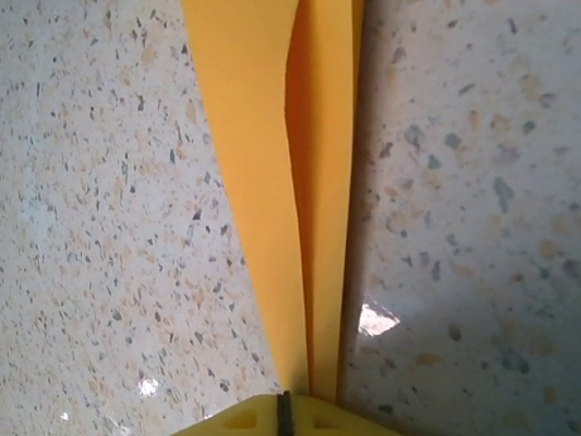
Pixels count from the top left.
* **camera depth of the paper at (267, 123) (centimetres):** 8.5
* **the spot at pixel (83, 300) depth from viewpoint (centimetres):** 14.9
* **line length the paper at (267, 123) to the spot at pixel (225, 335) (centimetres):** 4.8
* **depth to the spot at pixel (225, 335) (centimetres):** 10.6
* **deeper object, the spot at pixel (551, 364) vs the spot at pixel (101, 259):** spot at pixel (101, 259)
